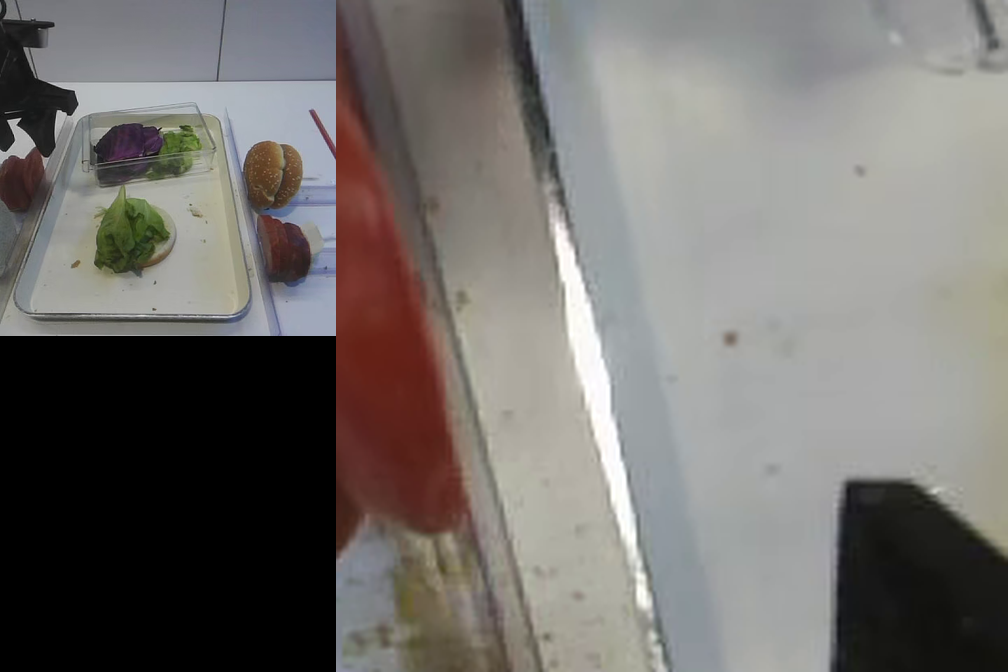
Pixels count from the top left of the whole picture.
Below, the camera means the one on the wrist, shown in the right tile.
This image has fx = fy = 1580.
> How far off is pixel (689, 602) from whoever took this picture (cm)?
Looks like 24.1 cm.
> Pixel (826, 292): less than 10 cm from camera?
No.
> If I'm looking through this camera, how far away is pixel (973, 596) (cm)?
That's 10.0 cm.
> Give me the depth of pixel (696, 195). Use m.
Close to 0.223 m.
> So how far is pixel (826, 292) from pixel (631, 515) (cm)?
It comes to 4.4 cm.
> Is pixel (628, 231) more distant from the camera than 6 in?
Yes.
